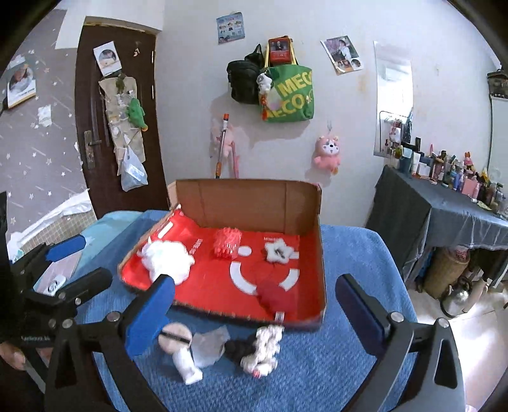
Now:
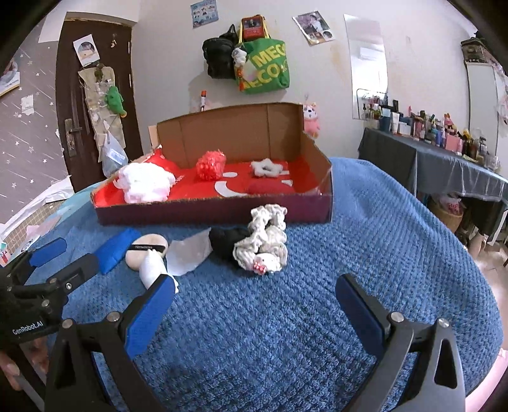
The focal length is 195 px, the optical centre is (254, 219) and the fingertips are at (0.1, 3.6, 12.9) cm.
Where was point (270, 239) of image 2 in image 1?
[267, 352]
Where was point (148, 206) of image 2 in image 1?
[174, 303]
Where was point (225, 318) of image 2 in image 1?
[232, 399]
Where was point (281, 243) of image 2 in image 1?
[274, 354]
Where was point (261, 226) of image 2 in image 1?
[262, 346]
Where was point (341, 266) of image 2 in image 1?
[312, 374]
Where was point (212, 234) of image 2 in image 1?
[227, 346]
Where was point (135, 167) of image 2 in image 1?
[158, 249]
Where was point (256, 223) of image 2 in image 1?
[258, 344]
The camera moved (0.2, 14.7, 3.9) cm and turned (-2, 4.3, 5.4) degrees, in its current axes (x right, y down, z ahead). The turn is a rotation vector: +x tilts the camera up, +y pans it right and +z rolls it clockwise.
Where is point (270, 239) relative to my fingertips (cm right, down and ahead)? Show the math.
Same point in image 1: (267, 352)
Lens distortion: too large to triangulate
Depth ≈ 17.5 cm
Right of the camera = (x − centre x) × depth ÷ focal length = (270 − 254) × 17.5 ÷ 195 = 1.4 cm
Down from the camera = (y − centre y) × depth ÷ focal length = (239 − 219) × 17.5 ÷ 195 = 1.8 cm
Offset = (right, down, depth) − fingertips = (1.4, 1.8, 17.5) − (0.1, 3.6, 12.9) = (1.3, -1.8, 4.6) cm
Between the fingers? no
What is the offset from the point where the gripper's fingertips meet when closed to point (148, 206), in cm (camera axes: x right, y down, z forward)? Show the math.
Same point in image 1: (174, 303)
Lens distortion: too large to triangulate
Depth ≈ 21.8 cm
Right of the camera ≈ -13.3 cm
Down from the camera ≈ -1.7 cm
Offset = (right, down, depth) − fingertips = (-13.3, -1.7, 21.8) − (0.1, 3.6, 12.9) = (-13.4, -5.3, 8.9) cm
Between the fingers? no
